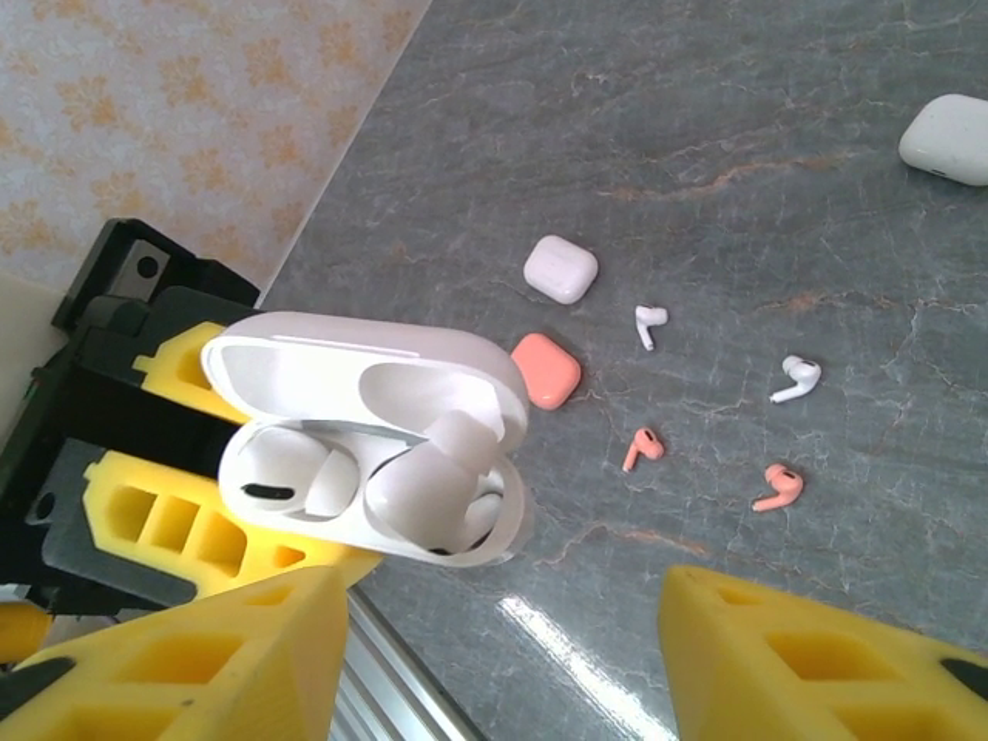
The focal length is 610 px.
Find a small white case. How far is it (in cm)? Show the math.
Pixel: (561, 269)
Edges: (546, 293), (575, 244)
Span in the image = √((575 - 546)² + (293 - 244)²) = 57 px
Real span ≈ 4.4 cm
Distance = focal length · real span / span in the image = 610 · 4.4 / 57 = 47.1 cm
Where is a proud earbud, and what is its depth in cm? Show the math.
Pixel: (805, 371)
Edges: (791, 398), (805, 359)
Span in the image = √((805 - 791)² + (398 - 359)²) = 41 px
Real span ≈ 2.5 cm
Distance = focal length · real span / span in the image = 610 · 2.5 / 41 = 37.2 cm
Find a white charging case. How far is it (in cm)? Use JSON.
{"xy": [362, 385], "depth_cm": 10.2}
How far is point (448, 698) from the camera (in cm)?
43.7
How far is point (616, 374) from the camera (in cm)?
43.7
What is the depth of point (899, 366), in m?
0.341
